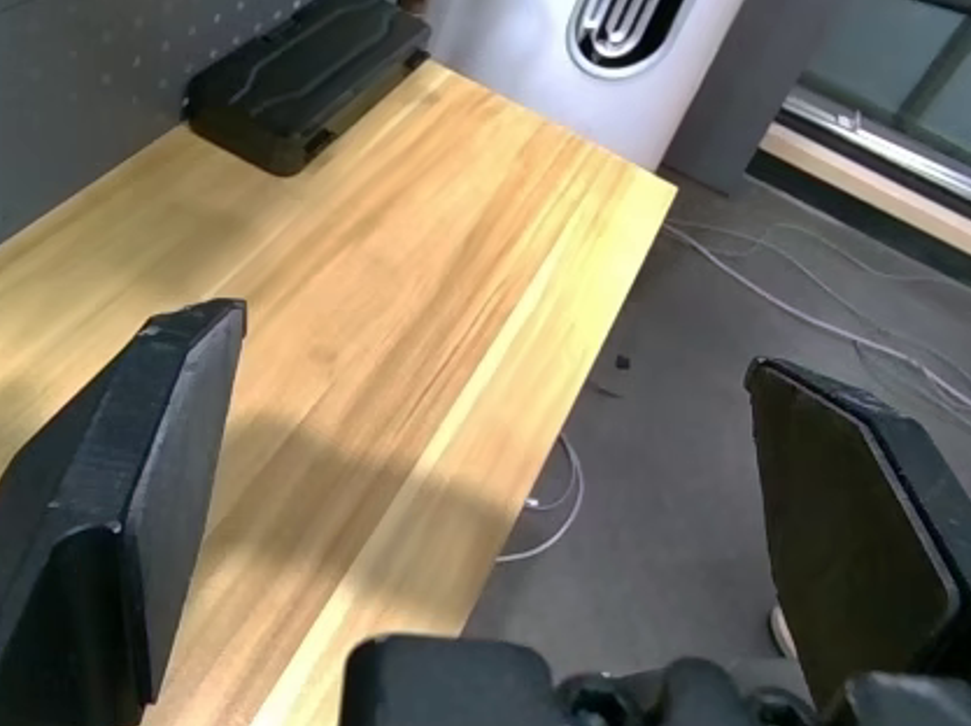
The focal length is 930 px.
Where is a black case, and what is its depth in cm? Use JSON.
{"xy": [301, 80], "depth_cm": 56.8}
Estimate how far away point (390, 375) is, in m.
0.482
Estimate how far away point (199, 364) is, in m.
0.100
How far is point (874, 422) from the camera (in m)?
0.099
